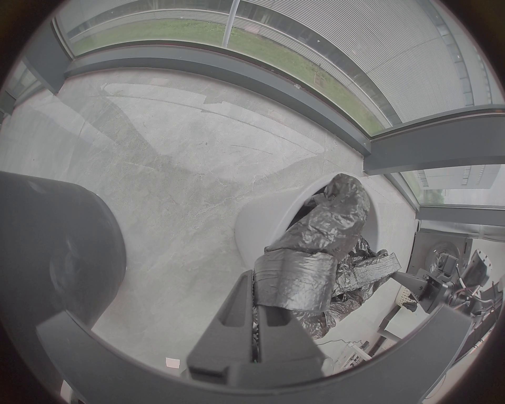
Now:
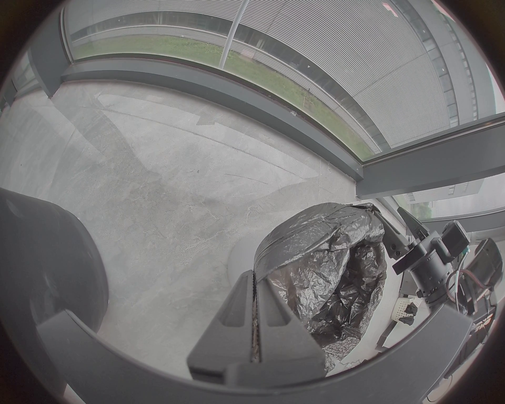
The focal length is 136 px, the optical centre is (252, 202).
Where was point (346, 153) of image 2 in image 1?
[353, 127]
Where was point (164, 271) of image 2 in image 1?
[177, 235]
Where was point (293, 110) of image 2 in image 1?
[297, 84]
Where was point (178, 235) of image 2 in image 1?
[190, 201]
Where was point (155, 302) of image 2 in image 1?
[169, 264]
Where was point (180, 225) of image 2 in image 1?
[191, 192]
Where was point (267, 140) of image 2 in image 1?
[271, 113]
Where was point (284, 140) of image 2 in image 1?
[289, 113]
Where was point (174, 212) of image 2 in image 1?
[186, 181]
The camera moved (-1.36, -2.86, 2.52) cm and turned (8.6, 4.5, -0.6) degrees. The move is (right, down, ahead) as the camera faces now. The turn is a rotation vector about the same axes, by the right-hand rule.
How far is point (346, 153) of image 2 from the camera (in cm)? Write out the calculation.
In image 1: (353, 127)
Lens distortion: too large to triangulate
Depth by eye ≈ 48.2 cm
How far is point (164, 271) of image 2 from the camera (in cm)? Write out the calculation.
In image 1: (177, 235)
Lens distortion: too large to triangulate
Depth by eye ≈ 24.3 cm
